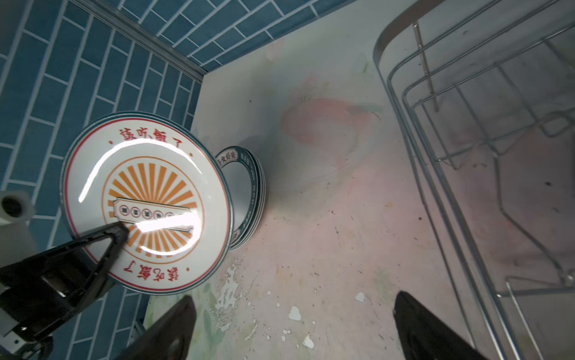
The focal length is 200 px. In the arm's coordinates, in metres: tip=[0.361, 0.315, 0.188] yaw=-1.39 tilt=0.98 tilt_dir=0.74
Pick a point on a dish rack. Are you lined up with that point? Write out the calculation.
Dish rack: at (476, 63)
Where the gripper would land if it went straight down: (386, 277)
Offset right in the picture ≈ 0.119 m
Offset up in the picture ≈ 0.201 m
Picture right, in the arm's axes = (cos(yaw), sin(yaw)) = (cos(-1.39), sin(-1.39)) = (0.180, -0.984)
Picture up, in the arm's axes = (-sin(yaw), cos(yaw)) = (0.984, 0.180)
Move = offset right · picture right + offset up · picture up = 0.119 · (0.180, -0.984) + 0.201 · (0.984, 0.180) = (0.219, -0.081) m
Goal = tip + move = (0.361, 0.315) + (0.219, -0.081) = (0.580, 0.234) m
Length of the move = √(0.219² + (-0.081)²) = 0.233 m
Lined up (within 0.02 m)? 0.233 ≥ 0.02, so no
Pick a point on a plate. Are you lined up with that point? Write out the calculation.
Plate: at (142, 176)
Where the gripper would land if it went straight down: (386, 277)
Offset right in the picture ≈ -0.164 m
Offset up in the picture ≈ 0.091 m
Picture right, in the arm's axes = (cos(yaw), sin(yaw)) = (cos(-1.39), sin(-1.39)) = (0.180, -0.984)
Picture up, in the arm's axes = (-sin(yaw), cos(yaw)) = (0.984, 0.180)
Move = offset right · picture right + offset up · picture up = -0.164 · (0.180, -0.984) + 0.091 · (0.984, 0.180) = (0.060, 0.178) m
Goal = tip + move = (0.361, 0.315) + (0.060, 0.178) = (0.421, 0.493) m
Length of the move = √(0.060² + 0.178²) = 0.188 m
Lined up (within 0.02 m)? 0.188 ≥ 0.02, so no
